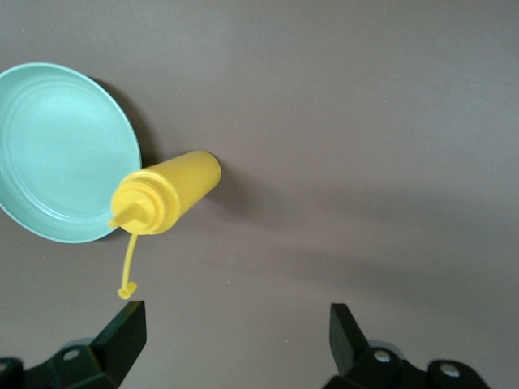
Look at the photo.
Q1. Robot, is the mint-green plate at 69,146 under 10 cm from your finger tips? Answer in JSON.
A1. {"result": false}

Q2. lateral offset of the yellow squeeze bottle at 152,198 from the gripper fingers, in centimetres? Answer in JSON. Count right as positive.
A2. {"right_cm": -6.1}

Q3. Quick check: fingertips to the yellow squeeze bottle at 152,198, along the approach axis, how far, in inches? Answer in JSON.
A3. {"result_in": 1.9}

